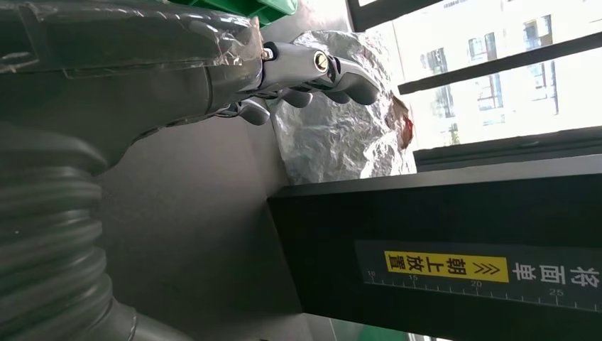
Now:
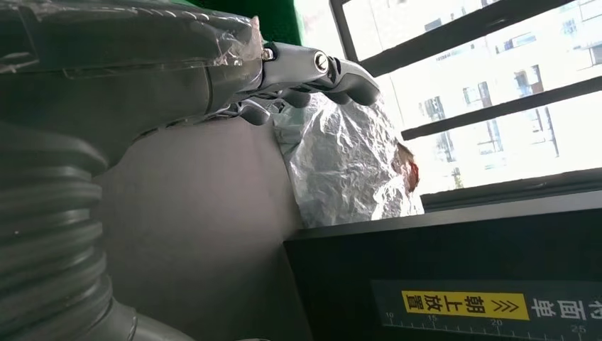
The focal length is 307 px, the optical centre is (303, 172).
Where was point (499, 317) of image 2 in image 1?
[479, 278]
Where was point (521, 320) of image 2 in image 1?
[501, 282]
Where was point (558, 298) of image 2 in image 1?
[540, 263]
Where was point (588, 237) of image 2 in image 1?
[581, 204]
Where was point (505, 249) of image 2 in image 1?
[493, 213]
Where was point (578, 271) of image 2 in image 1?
[565, 237]
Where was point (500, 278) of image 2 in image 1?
[485, 241]
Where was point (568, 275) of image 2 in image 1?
[554, 241]
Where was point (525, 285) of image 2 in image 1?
[509, 249]
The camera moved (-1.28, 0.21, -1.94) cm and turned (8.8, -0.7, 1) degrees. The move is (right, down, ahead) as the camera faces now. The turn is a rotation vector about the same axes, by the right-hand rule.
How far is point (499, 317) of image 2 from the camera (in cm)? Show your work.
In image 1: (479, 278)
Lens distortion: small
Without the rotation = (479, 278) rotated by (-8.8, 0.7, -1) degrees = (499, 332)
Parallax in y = 332 − 317 = 15 px
Pixels from centre = 332 − 172 = 160 px
Depth = (focal length × move down − pixels from centre × move ahead) / parallax = (307 × 0.21 − 160 × (-1.94)) / 15 = (64.47 − (-310.4)) / 15 = 374.87 / 15 = 25.0 cm
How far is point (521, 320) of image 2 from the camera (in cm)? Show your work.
In image 1: (501, 282)
Lens distortion: small
Without the rotation = (501, 282) rotated by (-8.8, 0.7, -1) degrees = (523, 336)
Parallax in y = 336 − 320 = 16 px
Pixels from centre = 336 − 172 = 164 px
Depth = (focal length × move down − pixels from centre × move ahead) / parallax = (307 × 0.21 − 164 × (-1.94)) / 16 = (64.47 − (-318.16)) / 16 = 382.63 / 16 = 23.9 cm
